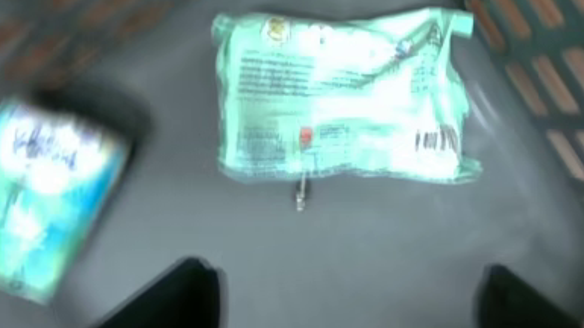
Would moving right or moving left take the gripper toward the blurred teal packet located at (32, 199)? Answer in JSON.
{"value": "left"}
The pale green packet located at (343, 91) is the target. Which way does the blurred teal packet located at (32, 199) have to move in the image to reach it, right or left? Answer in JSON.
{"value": "right"}
